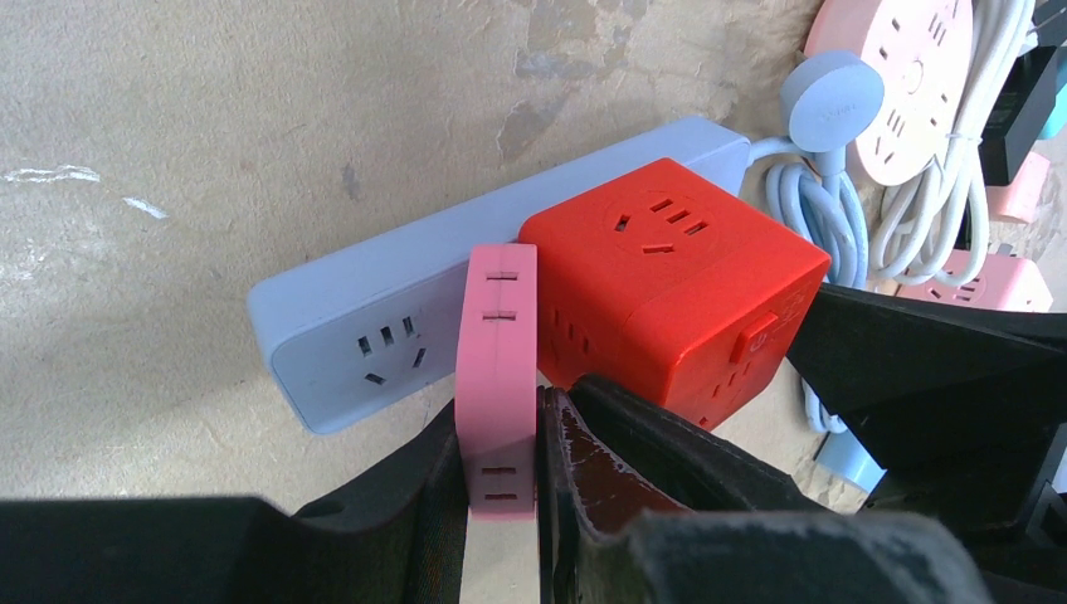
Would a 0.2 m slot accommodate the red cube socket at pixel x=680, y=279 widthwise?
Yes

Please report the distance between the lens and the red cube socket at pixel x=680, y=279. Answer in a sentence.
The z-distance from the camera to the red cube socket at pixel x=680, y=279 is 129 mm.

